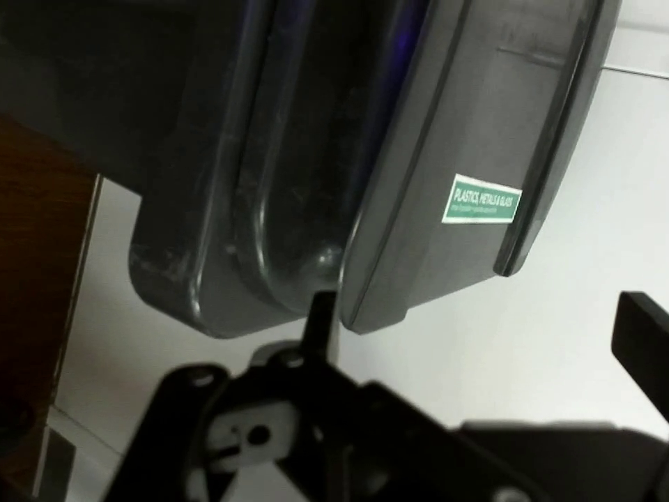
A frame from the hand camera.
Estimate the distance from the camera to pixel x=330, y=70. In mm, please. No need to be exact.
209
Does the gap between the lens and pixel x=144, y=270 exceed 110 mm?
Yep
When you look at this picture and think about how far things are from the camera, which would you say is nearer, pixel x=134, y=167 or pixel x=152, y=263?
pixel x=152, y=263
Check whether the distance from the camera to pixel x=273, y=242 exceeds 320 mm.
Nope
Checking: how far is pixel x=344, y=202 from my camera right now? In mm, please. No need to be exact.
225
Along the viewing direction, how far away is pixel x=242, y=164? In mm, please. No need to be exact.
207
